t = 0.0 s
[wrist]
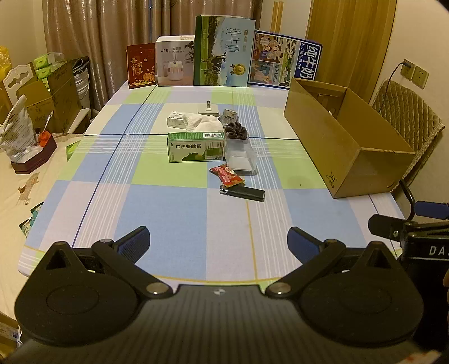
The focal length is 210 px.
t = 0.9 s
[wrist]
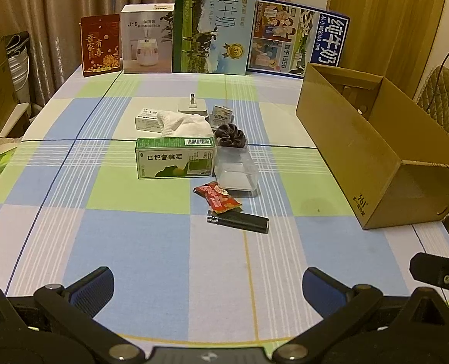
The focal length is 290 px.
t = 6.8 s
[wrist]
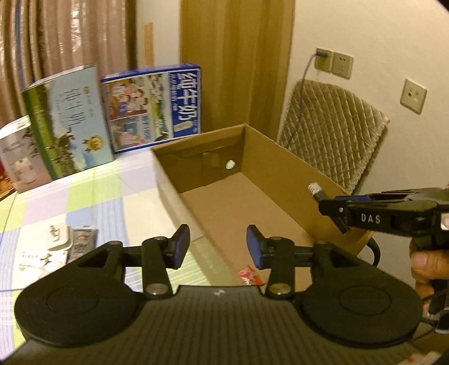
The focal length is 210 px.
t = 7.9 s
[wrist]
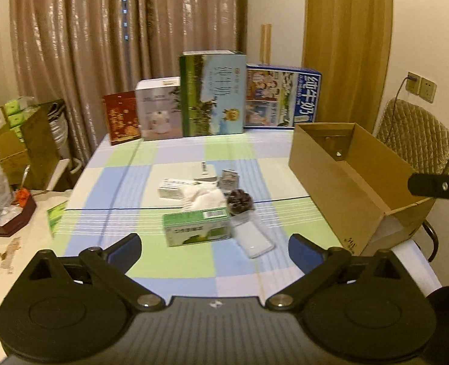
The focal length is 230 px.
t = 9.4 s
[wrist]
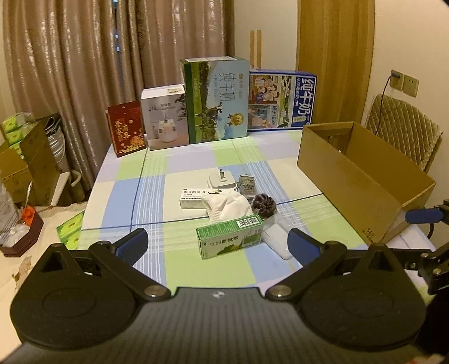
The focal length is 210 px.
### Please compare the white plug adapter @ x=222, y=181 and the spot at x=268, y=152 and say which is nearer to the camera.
the white plug adapter @ x=222, y=181

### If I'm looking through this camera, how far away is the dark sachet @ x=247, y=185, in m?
0.494m

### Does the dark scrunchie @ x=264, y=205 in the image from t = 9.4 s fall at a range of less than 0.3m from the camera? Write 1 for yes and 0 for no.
0

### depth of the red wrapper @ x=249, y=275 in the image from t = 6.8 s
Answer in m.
0.298m

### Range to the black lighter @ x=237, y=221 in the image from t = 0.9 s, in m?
0.370m

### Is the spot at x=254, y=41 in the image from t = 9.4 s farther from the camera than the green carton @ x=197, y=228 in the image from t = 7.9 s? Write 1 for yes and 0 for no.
1

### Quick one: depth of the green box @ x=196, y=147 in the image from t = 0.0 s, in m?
0.410m

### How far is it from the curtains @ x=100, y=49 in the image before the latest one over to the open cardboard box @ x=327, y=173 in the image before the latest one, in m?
1.571m

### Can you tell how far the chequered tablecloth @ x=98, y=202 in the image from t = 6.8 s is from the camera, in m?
0.415m

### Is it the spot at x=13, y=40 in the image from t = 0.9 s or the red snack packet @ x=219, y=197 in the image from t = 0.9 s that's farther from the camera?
the spot at x=13, y=40 in the image from t = 0.9 s

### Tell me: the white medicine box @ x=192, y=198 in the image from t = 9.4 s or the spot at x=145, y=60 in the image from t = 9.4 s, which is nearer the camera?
the white medicine box @ x=192, y=198 in the image from t = 9.4 s

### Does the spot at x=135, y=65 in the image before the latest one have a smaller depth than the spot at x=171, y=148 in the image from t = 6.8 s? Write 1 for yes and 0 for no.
0

